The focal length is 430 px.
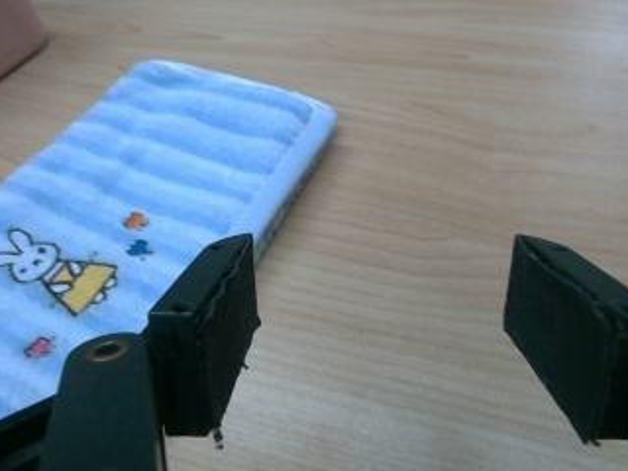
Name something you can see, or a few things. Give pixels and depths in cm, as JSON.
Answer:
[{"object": "towel", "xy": [116, 214], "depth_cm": 19.2}]

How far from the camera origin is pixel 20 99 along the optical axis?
29.3 centimetres

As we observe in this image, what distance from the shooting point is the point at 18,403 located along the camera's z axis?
0.146m

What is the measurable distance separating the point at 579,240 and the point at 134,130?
22.0 cm

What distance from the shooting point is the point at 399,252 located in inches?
7.14

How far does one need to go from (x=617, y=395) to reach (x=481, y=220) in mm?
129

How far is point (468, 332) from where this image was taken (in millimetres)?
155

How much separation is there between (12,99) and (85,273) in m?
0.191

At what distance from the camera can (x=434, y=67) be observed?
0.265 m

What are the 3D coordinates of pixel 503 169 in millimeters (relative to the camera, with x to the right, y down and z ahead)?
(94, -32, 204)

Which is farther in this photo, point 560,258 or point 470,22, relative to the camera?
point 470,22

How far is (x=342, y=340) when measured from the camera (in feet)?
0.524

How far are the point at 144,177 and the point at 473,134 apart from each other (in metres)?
0.167

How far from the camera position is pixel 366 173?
0.213 metres

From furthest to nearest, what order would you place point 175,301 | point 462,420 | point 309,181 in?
point 309,181, point 462,420, point 175,301

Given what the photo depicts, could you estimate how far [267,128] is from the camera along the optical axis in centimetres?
20.6

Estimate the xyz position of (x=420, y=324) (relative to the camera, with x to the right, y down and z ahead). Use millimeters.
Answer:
(41, 34, 159)

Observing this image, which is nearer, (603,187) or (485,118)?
(603,187)
